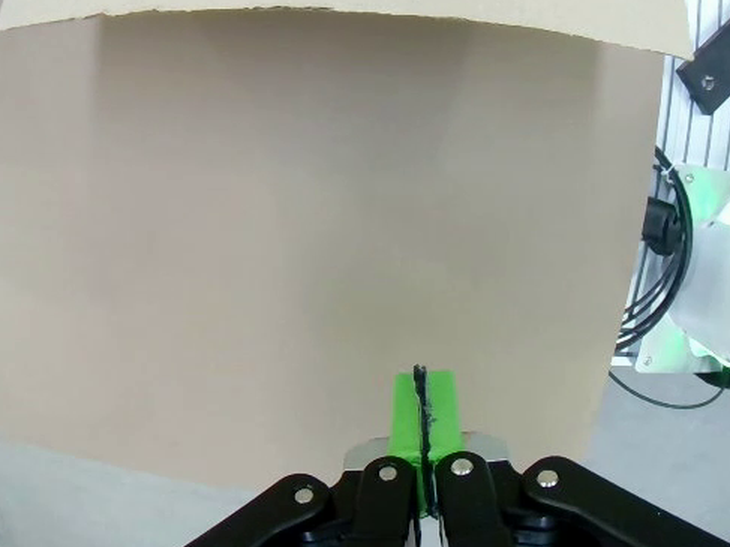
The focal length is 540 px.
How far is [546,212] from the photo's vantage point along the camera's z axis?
0.378 metres

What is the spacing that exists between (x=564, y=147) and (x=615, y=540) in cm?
32.4

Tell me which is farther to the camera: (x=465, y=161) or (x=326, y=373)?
(x=326, y=373)

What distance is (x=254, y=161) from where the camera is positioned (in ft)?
1.214

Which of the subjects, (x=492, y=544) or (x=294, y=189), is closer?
(x=492, y=544)

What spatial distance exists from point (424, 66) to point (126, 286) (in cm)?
28.0

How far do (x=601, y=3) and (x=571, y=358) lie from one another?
0.948 ft

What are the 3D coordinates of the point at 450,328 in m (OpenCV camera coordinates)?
(0.065, 0.042, 0.407)

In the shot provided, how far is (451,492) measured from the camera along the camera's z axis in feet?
0.327

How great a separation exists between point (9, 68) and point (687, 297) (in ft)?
2.191

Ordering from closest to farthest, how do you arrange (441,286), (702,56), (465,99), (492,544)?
(492,544)
(465,99)
(441,286)
(702,56)

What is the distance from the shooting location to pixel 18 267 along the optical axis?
0.399 metres

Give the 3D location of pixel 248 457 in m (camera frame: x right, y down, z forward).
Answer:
(-0.102, 0.162, 0.450)

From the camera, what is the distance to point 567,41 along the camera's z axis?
0.339m

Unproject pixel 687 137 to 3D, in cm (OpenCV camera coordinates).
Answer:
(34.5, -14.3, 49.7)

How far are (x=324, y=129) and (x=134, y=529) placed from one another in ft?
5.698

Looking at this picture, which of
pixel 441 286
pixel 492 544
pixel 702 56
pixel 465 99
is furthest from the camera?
pixel 702 56

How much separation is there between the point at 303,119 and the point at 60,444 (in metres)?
0.388

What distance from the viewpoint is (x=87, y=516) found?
1.585m

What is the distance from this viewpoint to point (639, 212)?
37.6 centimetres

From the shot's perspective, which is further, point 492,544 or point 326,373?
point 326,373

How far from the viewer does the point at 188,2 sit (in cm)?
20.5

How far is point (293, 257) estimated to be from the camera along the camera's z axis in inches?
15.40
